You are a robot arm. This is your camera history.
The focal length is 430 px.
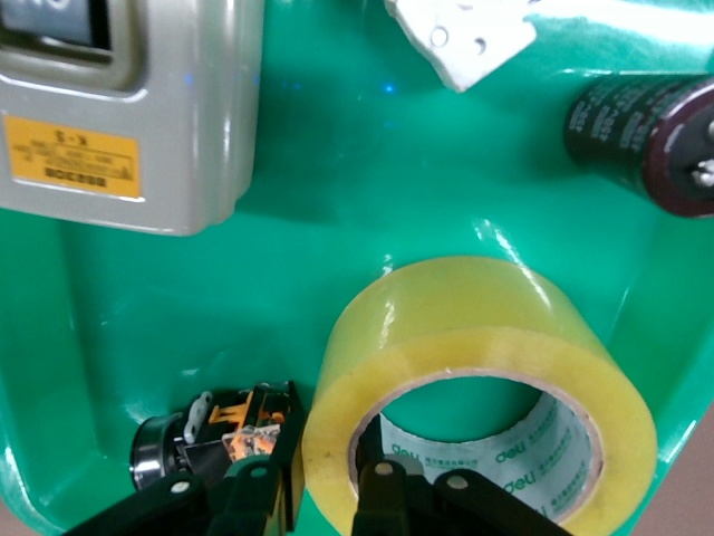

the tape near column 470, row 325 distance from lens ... 115 mm
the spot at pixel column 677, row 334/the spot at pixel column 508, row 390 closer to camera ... The spot at pixel column 677, row 334
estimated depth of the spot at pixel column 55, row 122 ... 93 mm
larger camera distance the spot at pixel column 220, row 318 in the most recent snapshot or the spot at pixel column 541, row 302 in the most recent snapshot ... The spot at pixel column 220, row 318 in the most recent snapshot
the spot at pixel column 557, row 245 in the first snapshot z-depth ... 152 mm
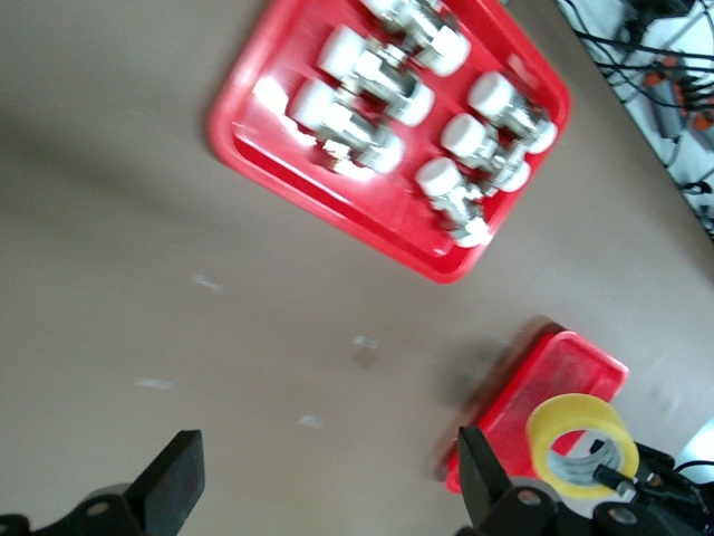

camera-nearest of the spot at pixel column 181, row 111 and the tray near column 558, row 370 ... The spot at pixel column 181, row 111
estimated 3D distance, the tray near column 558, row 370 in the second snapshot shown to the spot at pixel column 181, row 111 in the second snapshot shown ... 670 mm
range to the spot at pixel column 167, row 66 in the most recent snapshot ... 351 mm
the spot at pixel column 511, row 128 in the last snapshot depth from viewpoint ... 470 mm
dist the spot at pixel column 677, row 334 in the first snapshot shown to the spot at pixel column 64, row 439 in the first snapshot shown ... 246 mm
